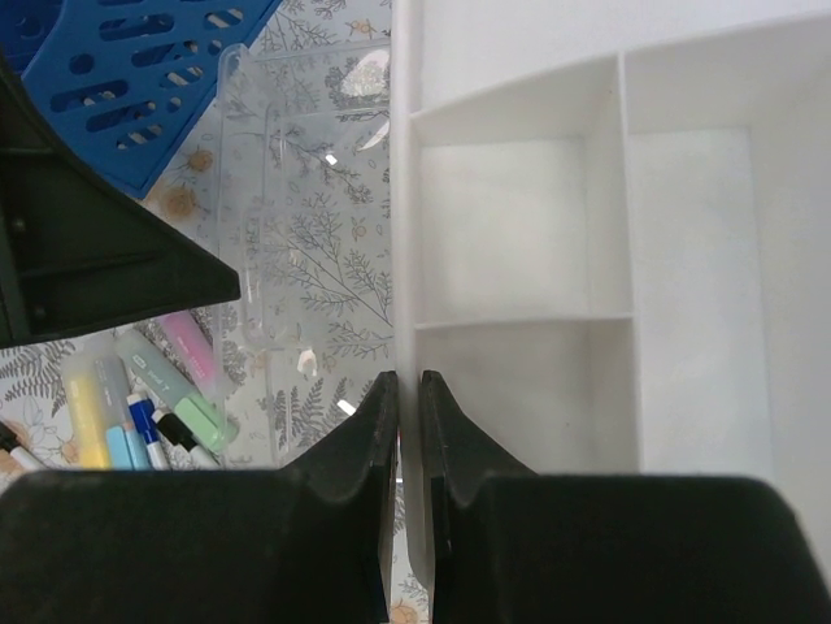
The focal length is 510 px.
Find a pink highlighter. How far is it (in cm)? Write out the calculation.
Location: (183, 332)
Opposite edges: (183, 362), (210, 346)
Span in the image = √((210 − 183)² + (362 − 346)²) = 31 px
Real span ≈ 2.3 cm
Depth = focal length × real span ÷ span in the image = 510 × 2.3 ÷ 31 = 37.8 cm
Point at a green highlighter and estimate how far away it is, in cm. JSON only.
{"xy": [139, 354], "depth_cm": 38.4}
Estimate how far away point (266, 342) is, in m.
0.385
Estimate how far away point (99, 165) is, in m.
0.359
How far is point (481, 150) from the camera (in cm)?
16.6
